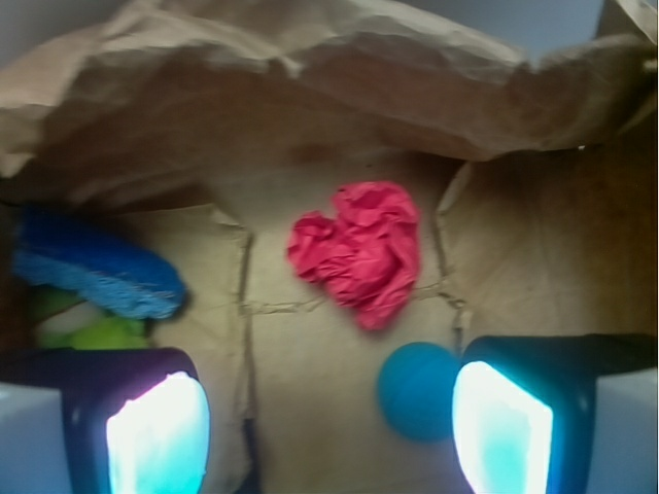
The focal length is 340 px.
Q: Does the gap between the lens and pixel <102, 305> exceed 21cm? Yes or no?
A: No.
Q: I'm trying to tell which is farther from the camera, pixel <242, 334> or pixel <349, 70>.
A: Pixel <242, 334>.
Q: What depth would a depth sensor at the camera report for pixel <375, 426>?
A: 15.7cm.
